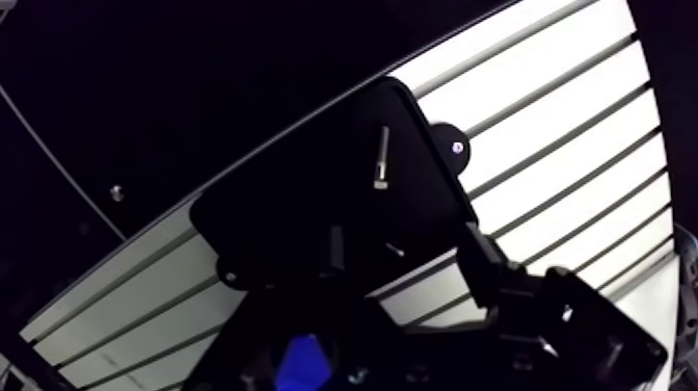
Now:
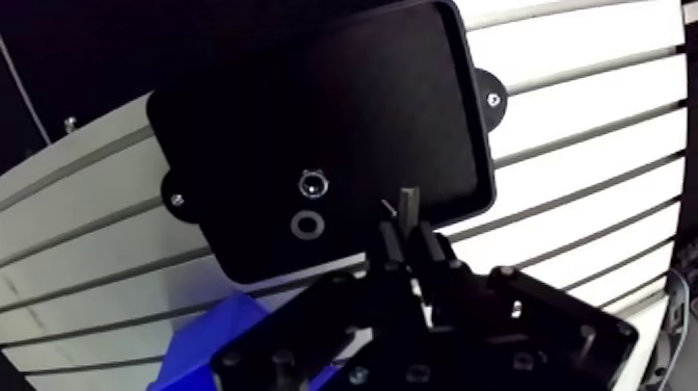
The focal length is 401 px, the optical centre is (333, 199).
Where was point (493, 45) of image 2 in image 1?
[451, 99]
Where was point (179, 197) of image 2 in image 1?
[231, 274]
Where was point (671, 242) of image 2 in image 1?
[669, 208]
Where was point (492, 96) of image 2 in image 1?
[456, 144]
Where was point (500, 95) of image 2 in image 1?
[462, 142]
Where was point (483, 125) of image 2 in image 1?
[450, 170]
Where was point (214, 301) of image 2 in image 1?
hidden
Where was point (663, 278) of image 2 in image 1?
[670, 240]
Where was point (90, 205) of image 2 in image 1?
[164, 290]
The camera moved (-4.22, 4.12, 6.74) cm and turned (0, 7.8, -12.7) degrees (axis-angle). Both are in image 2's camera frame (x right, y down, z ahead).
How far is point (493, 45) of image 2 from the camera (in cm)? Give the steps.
Same point in image 1: (451, 99)
Lens distortion: too large to triangulate
Estimated depth ~ 23.0 cm
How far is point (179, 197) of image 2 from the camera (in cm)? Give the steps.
Same point in image 1: (231, 274)
Lens distortion: too large to triangulate
Estimated depth ~ 25.9 cm
